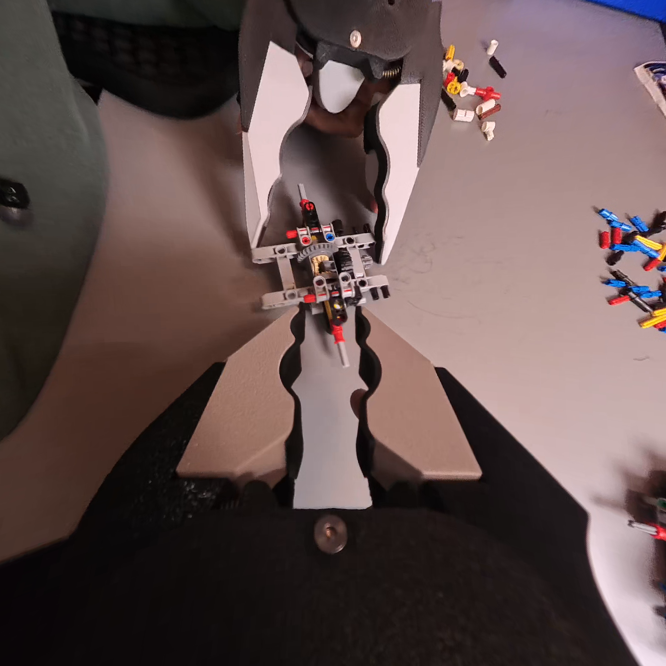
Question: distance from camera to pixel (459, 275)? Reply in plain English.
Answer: Along the camera's viewing axis, pixel (459, 275) is 221 millimeters out.

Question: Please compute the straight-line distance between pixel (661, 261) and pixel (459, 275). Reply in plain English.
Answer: distance from pixel (661, 261) to pixel (459, 275) is roughly 186 millimeters

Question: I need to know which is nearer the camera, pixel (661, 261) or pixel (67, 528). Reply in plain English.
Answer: Out of pixel (661, 261) and pixel (67, 528), closest to the camera is pixel (67, 528).

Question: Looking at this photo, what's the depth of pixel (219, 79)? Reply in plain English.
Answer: The estimated depth of pixel (219, 79) from the camera is 226 millimeters.

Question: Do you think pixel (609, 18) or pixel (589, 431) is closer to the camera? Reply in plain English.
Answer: Comparing pixel (609, 18) with pixel (589, 431), the nearer to the camera is pixel (589, 431).

